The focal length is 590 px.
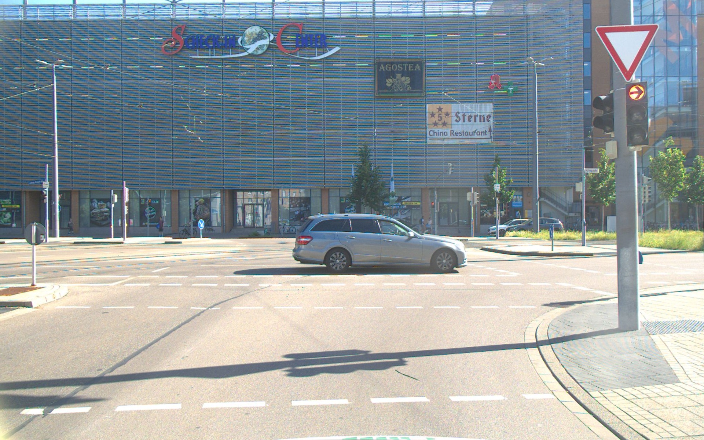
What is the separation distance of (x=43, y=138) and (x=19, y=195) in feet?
21.4

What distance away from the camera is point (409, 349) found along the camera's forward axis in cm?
699

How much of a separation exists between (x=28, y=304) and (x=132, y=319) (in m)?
2.05

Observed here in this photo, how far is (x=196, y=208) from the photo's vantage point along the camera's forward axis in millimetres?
54518

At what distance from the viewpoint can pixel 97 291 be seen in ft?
37.9

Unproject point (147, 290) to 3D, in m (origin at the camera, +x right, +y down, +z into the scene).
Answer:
(-4.19, 1.40, 11.77)

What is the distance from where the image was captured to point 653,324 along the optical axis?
8267mm

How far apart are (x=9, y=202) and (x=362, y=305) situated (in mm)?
65178

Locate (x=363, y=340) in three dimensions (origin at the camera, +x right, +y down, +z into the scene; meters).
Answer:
(0.08, 1.50, 7.54)

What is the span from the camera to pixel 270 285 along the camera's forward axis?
1292cm

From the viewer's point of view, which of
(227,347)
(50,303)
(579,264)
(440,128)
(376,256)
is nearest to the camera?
(227,347)

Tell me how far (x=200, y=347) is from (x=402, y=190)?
186 ft

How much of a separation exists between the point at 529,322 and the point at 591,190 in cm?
5027

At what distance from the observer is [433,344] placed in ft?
23.9

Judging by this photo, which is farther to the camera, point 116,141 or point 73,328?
point 116,141

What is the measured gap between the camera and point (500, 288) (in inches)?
503

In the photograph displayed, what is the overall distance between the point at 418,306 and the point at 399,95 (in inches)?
2119

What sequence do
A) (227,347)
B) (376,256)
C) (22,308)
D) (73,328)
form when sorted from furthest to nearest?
(376,256) > (22,308) > (73,328) > (227,347)

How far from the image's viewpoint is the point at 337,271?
51.9ft

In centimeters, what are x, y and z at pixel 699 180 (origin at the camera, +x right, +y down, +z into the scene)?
(3248, -322, 5626)

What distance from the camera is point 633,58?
26.3 feet

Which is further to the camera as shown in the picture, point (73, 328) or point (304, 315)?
point (304, 315)

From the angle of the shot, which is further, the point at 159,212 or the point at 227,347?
the point at 159,212
